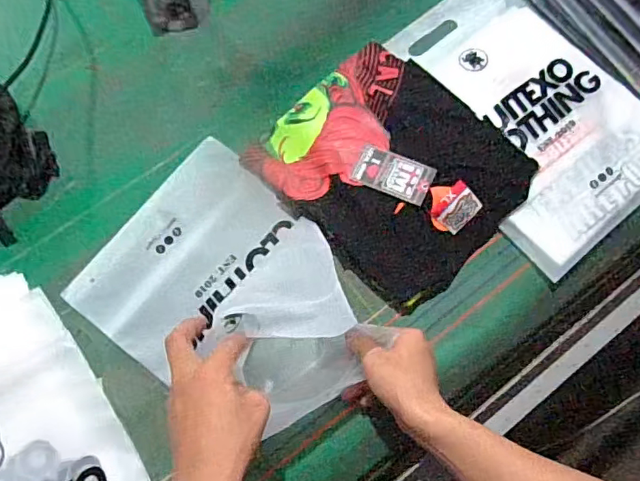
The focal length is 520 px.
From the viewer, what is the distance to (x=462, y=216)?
0.58 metres

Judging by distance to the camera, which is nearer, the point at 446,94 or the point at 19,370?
the point at 19,370

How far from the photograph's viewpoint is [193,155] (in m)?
0.68

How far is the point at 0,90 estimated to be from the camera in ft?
2.30

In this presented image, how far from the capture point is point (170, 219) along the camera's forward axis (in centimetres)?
64.4

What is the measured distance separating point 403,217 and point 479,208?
86mm

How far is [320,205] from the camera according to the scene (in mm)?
612

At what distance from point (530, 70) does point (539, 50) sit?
1.38 inches

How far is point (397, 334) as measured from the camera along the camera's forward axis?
1.647ft

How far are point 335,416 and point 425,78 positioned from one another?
415 mm

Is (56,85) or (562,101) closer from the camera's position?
(562,101)

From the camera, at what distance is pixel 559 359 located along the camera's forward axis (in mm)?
535

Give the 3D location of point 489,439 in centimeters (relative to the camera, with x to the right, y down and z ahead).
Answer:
(14.8, 17.2, 42.0)

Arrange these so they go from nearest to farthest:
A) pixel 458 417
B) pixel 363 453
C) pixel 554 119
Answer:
pixel 458 417, pixel 363 453, pixel 554 119

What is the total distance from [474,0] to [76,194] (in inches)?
21.99

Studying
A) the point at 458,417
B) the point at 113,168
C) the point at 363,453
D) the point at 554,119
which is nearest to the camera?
the point at 458,417

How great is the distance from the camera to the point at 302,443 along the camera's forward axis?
524 millimetres

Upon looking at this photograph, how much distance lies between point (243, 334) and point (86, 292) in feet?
0.80

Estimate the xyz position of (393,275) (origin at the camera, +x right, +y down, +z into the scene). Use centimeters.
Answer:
(8.6, 4.1, 58.3)

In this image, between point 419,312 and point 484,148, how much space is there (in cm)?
21.0

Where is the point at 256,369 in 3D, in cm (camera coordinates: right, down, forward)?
(-6.6, 14.0, 55.9)

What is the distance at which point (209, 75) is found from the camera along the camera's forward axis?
0.72 meters

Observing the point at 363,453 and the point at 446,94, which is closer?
the point at 363,453
